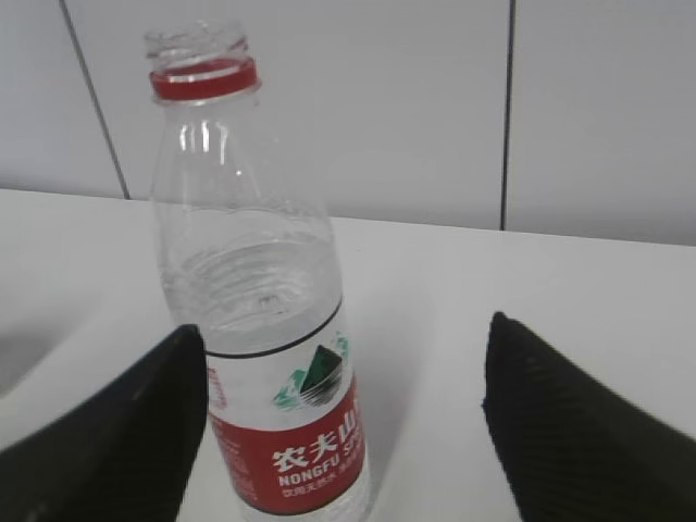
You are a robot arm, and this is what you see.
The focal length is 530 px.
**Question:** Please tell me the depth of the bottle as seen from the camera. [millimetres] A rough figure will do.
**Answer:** 178 mm

